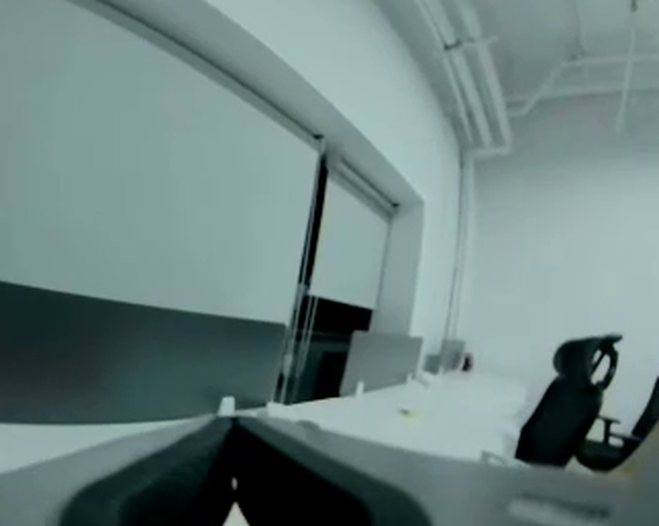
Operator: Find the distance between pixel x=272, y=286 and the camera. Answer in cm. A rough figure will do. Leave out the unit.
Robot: 105
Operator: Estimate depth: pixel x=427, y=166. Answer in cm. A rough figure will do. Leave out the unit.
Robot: 191
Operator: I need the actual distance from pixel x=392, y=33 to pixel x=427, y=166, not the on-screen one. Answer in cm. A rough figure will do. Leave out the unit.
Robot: 78
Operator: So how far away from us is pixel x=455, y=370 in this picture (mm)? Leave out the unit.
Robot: 2395
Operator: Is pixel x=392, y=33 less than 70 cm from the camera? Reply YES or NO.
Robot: NO
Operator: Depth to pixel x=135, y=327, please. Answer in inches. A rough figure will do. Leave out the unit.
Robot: 19
